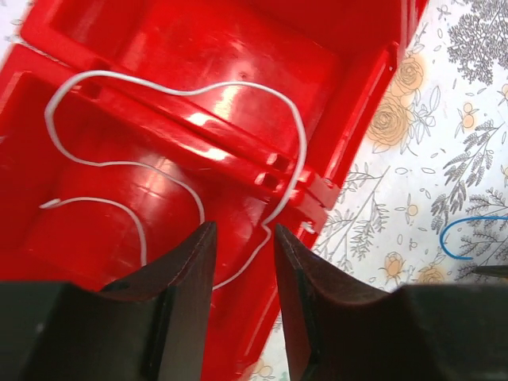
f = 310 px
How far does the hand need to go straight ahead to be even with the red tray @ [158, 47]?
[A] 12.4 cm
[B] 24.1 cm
A
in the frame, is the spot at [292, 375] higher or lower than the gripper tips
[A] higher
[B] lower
B
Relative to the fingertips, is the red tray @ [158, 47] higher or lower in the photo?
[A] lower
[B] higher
B
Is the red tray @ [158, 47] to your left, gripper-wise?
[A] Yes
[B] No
A
